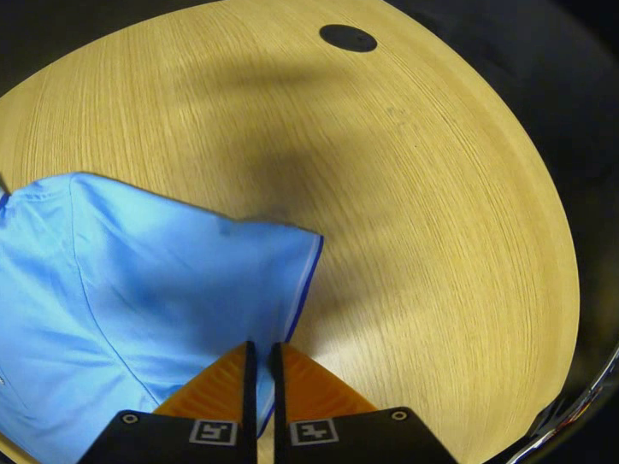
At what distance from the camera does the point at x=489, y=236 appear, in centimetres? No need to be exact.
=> ~16 cm
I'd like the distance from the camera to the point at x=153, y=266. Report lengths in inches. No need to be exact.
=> ~5 in
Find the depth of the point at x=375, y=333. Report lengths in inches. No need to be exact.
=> ~6 in
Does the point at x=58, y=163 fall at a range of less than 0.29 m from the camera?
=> yep
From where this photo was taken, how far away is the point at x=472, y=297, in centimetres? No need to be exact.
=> ~15 cm
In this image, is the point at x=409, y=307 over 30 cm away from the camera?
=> nope
